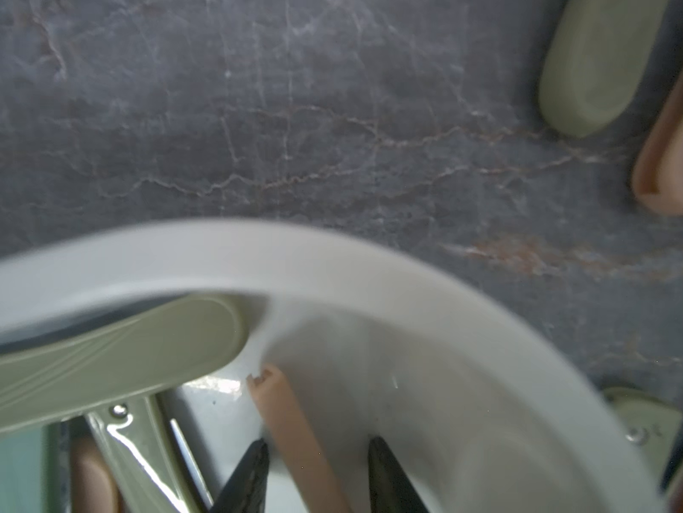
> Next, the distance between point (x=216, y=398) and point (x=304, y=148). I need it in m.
0.079 metres.
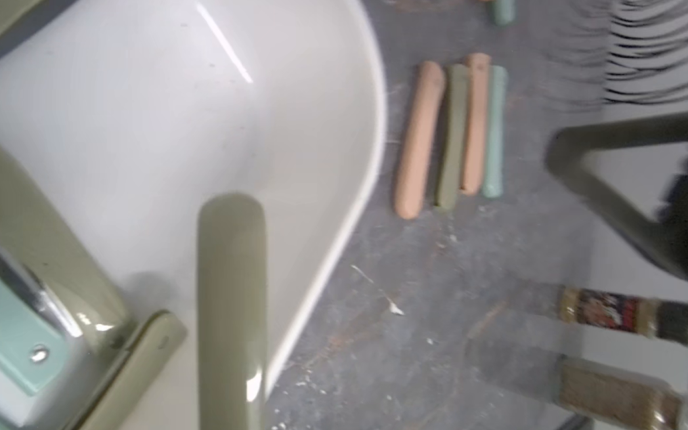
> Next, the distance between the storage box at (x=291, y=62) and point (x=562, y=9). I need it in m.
0.410 metres.
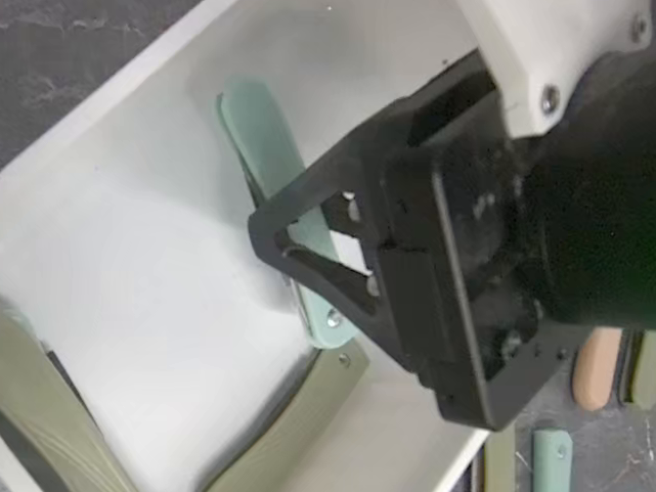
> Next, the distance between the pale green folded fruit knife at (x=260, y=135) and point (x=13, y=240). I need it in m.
0.093 metres.
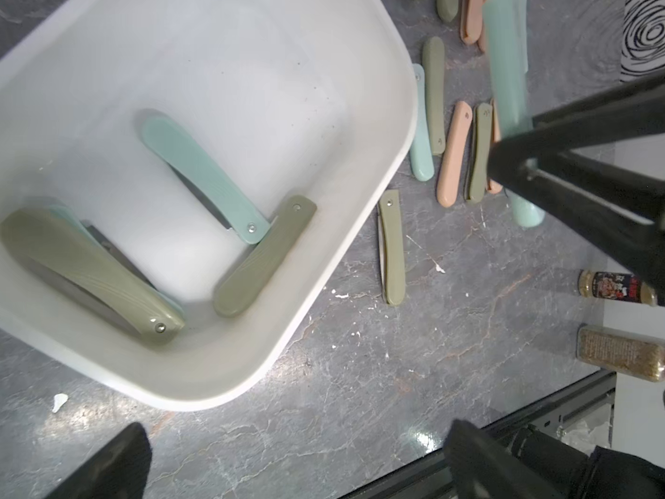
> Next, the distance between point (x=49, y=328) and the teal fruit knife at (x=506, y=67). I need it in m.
0.213 metres.
